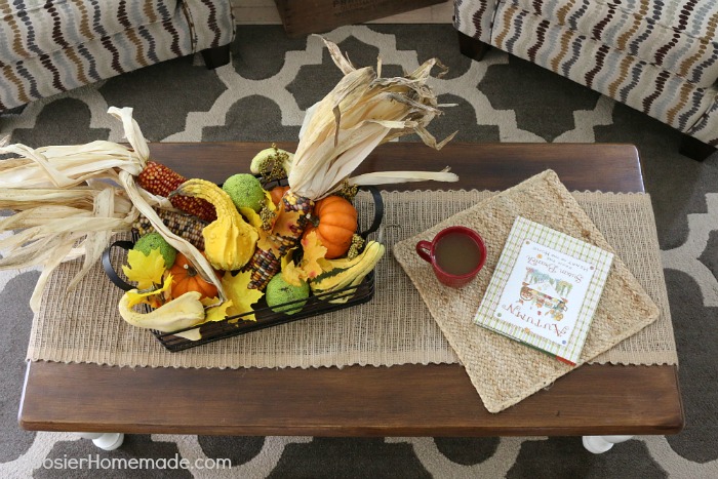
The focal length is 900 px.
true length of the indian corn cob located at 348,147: 0.46m
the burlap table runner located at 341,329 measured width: 0.29m
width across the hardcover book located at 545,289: 0.19m
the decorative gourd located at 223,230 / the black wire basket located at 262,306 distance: 0.18m
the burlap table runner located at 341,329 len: 1.13m
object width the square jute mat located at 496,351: 0.34m
